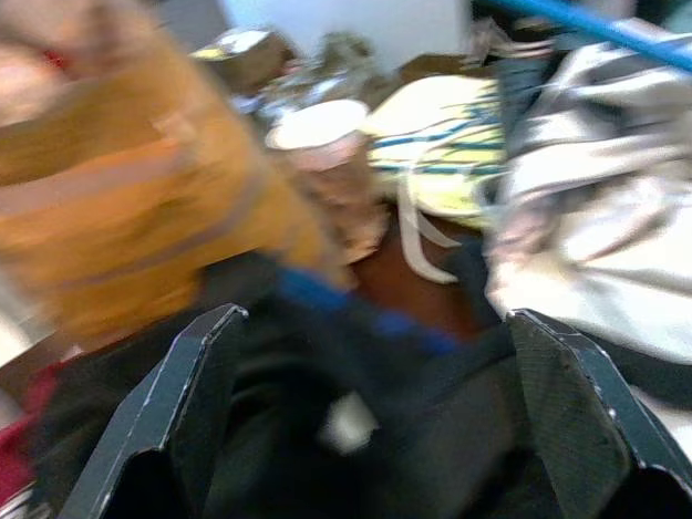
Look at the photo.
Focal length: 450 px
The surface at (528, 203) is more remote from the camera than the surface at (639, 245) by fifty-four millimetres.
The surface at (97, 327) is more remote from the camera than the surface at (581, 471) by one hundred seventy-eight millimetres.
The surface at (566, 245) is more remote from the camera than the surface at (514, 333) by one hundred forty-six millimetres.
